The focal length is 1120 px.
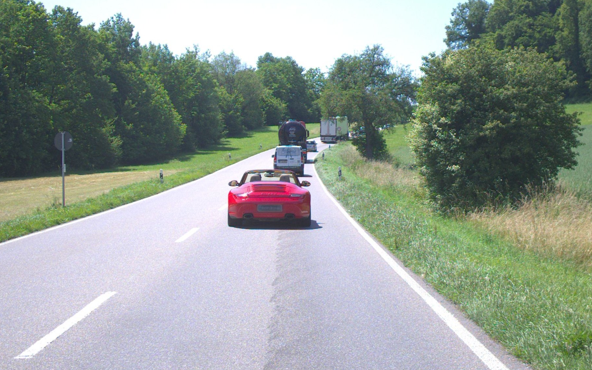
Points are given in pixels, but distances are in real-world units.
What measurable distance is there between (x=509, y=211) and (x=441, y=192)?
2817mm

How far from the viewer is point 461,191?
34.1m

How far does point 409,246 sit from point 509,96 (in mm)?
15848

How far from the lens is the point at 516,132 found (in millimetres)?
33911

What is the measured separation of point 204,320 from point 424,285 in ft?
12.8

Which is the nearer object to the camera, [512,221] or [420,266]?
[420,266]

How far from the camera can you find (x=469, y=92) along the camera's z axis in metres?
34.1

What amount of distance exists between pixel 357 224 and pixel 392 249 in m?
6.99

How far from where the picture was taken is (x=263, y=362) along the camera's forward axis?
8570mm

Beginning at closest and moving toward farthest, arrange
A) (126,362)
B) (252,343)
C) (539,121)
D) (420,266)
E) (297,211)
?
(126,362) → (252,343) → (420,266) → (297,211) → (539,121)

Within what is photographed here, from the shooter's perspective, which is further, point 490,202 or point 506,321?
point 490,202

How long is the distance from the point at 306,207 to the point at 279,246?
3.87 meters

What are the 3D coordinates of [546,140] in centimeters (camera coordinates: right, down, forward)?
(779, -137, 3487)

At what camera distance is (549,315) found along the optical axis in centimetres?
970

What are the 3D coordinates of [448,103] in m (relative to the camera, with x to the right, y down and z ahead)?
(4.70, -2.47, 34.40)

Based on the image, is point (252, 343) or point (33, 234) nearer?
point (252, 343)

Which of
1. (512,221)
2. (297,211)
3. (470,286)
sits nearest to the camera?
(470,286)

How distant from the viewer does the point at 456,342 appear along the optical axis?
9589 millimetres

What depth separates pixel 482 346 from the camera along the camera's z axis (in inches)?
367

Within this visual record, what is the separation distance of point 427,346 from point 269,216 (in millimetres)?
14179

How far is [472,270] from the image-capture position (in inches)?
542

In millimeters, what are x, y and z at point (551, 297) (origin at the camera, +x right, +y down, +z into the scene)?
(2626, 1150, 11524)

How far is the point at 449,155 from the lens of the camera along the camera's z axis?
34.2m
